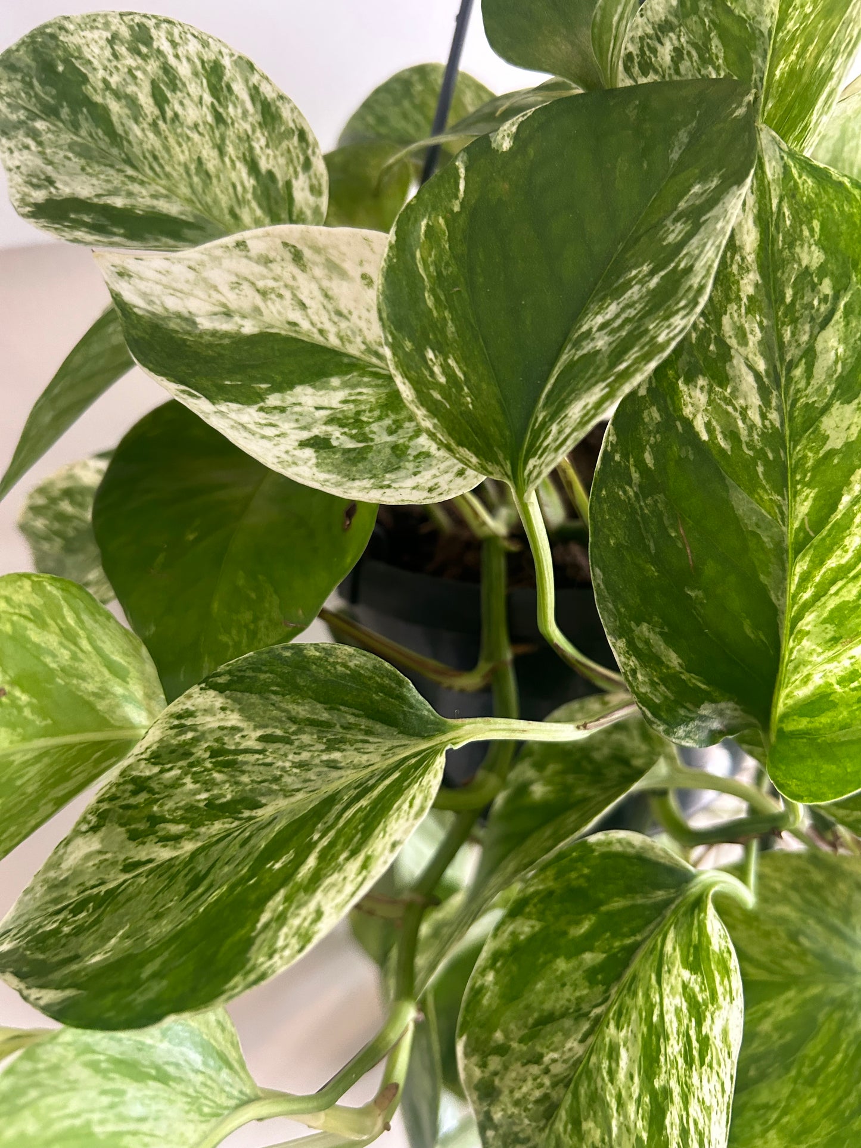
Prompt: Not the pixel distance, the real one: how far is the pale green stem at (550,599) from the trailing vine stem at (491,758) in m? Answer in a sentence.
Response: My estimate is 0.125 metres.

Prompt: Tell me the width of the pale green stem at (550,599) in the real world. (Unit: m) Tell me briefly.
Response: About 0.004 metres across.

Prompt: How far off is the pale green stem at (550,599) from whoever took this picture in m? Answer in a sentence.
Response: Its depth is about 0.355 metres.

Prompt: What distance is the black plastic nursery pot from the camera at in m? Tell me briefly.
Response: Depth: 0.492 metres.

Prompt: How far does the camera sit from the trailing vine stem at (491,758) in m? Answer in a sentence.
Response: It's roughly 0.467 metres from the lens.

